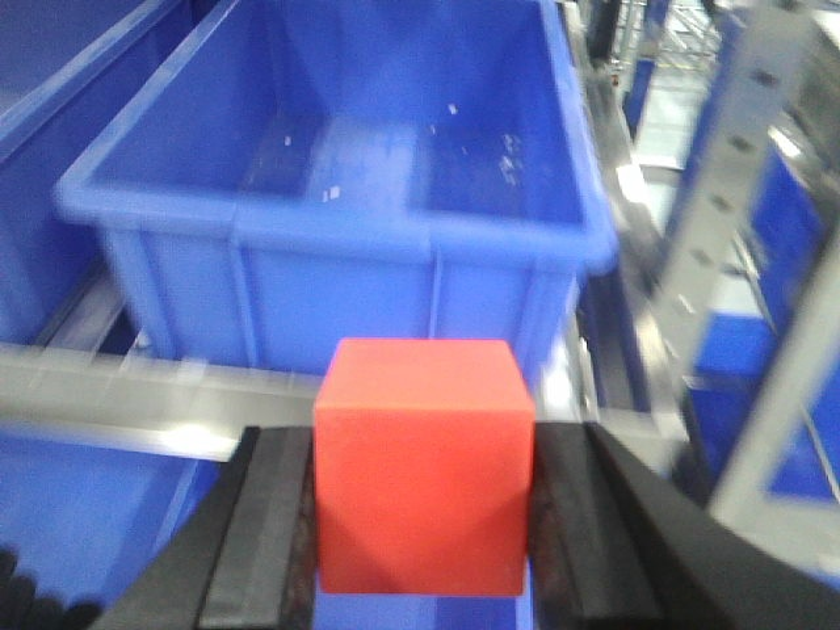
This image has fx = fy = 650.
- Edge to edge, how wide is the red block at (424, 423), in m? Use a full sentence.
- The real width of the red block at (424, 423) is roughly 0.034 metres.
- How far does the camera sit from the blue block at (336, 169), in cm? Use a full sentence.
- The blue block at (336, 169) lies at roughly 76.0 centimetres from the camera.
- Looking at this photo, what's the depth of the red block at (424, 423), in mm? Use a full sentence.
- Along the camera's viewing axis, the red block at (424, 423) is 99 millimetres out.
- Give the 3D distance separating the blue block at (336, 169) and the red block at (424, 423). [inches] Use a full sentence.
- A straight line from the blue block at (336, 169) to the red block at (424, 423) would be 27.1 inches long.
